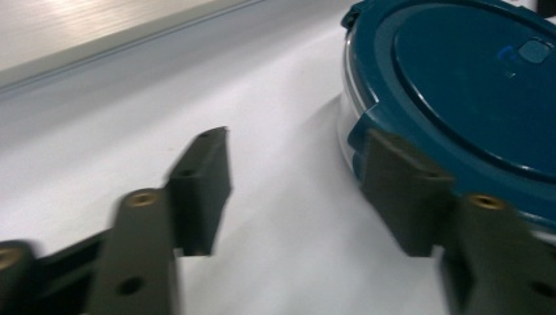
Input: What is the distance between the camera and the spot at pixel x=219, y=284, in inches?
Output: 5.1 in.
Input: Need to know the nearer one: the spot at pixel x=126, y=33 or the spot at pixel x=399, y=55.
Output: The spot at pixel x=399, y=55.
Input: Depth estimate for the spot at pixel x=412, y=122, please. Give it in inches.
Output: 4.0 in.
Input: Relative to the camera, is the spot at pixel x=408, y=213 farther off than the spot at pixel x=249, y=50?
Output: Nope.
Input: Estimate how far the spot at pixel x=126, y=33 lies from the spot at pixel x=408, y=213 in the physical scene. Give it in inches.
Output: 8.0 in.
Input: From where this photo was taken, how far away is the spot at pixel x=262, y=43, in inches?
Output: 8.9 in.
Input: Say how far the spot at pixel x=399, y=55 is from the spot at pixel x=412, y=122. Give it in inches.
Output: 1.4 in.
